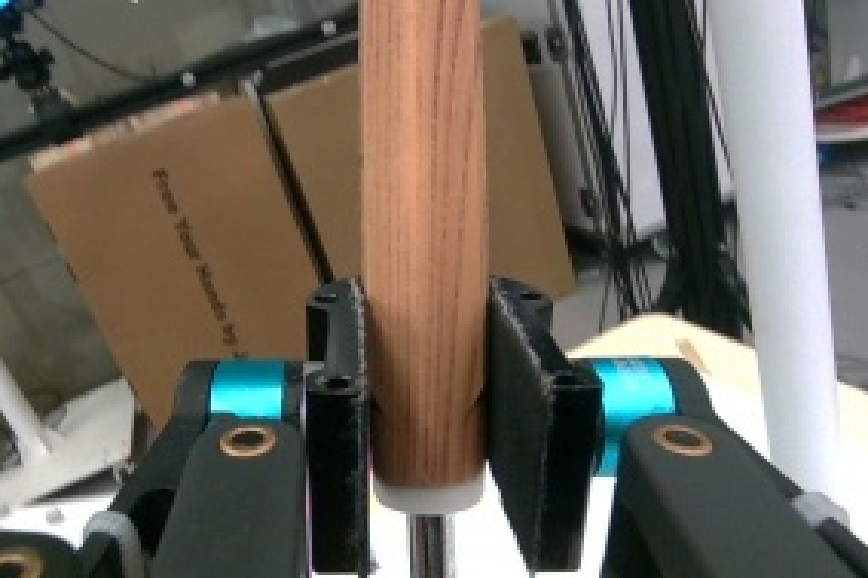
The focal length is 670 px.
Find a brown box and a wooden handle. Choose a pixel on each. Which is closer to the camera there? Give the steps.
Brown box: at (163, 206), depth ≈ 181.3 cm
Wooden handle: at (420, 4), depth ≈ 8.8 cm
Compare the depths: 8.8 < 181.3
Closer to the camera: wooden handle
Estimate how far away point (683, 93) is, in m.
1.212
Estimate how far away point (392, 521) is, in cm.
50.3
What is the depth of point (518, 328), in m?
0.087
